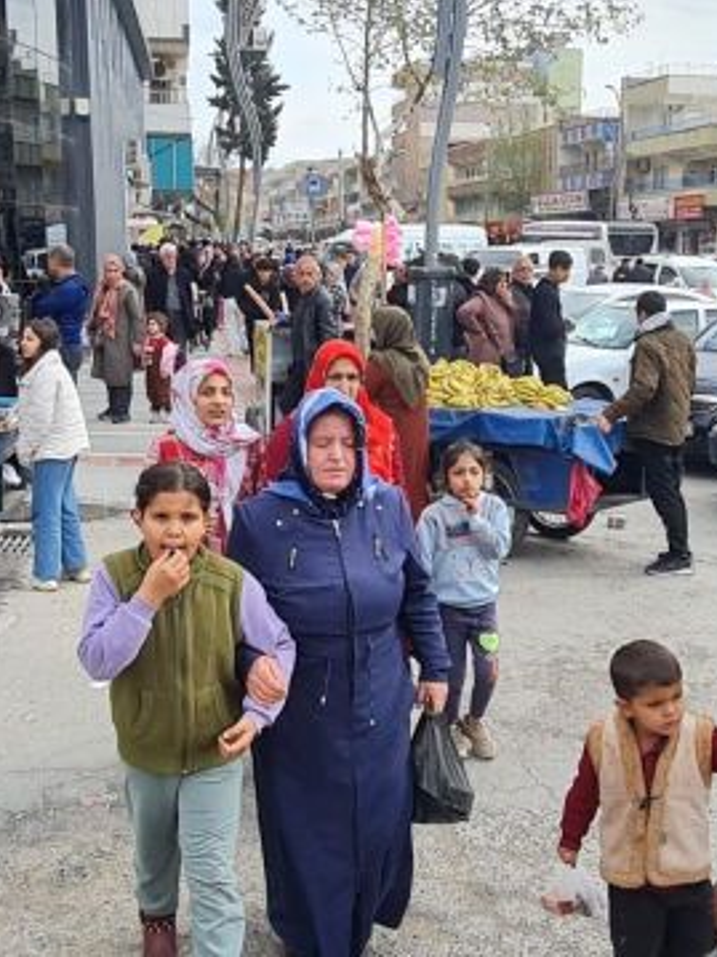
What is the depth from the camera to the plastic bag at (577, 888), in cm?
301.2
